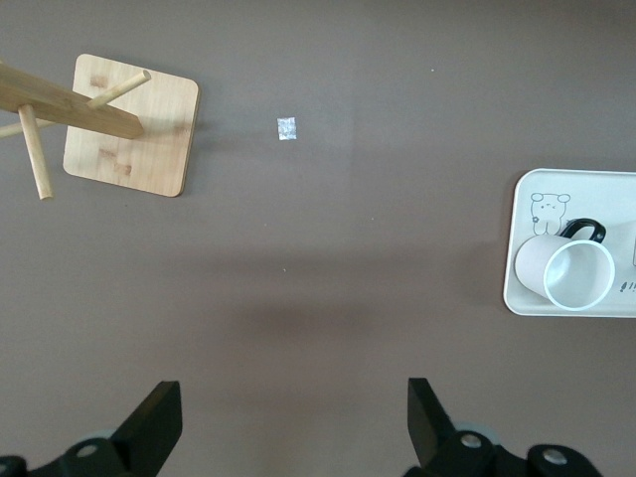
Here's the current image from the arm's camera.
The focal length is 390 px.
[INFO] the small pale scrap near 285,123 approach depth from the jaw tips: 0.389 metres
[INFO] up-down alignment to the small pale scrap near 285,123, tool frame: 0.194 metres up
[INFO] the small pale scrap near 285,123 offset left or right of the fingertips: 0.040 metres to the left
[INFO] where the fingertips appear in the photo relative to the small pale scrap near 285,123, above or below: below
